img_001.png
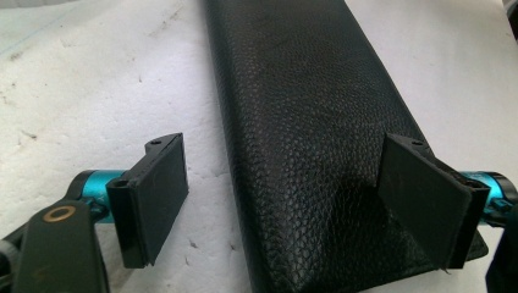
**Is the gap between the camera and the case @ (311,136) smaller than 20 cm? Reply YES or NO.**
YES.

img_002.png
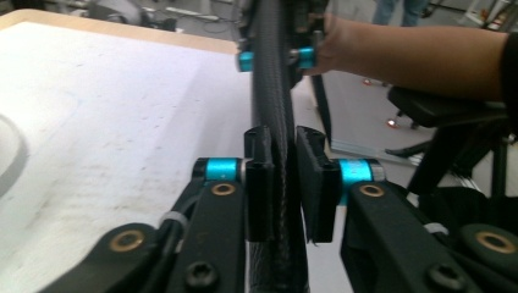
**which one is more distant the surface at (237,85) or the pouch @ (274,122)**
The farther one is the surface at (237,85).

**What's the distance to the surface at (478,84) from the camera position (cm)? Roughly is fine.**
Estimated at 33 cm.

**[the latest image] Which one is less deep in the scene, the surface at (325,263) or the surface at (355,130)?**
The surface at (325,263) is closest.

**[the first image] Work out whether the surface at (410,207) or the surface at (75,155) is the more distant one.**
That would be the surface at (75,155).

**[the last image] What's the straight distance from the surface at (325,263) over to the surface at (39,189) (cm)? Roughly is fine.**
My estimate is 25 cm.

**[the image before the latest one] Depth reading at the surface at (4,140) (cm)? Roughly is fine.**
Approximately 9 cm.

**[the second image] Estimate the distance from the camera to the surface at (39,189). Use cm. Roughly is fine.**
It's 23 cm away.

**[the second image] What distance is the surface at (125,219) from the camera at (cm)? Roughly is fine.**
Somewhere near 22 cm.

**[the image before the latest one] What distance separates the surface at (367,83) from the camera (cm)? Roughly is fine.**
About 12 cm from the camera.

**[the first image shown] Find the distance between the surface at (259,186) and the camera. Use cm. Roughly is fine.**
Roughly 8 cm from the viewpoint.

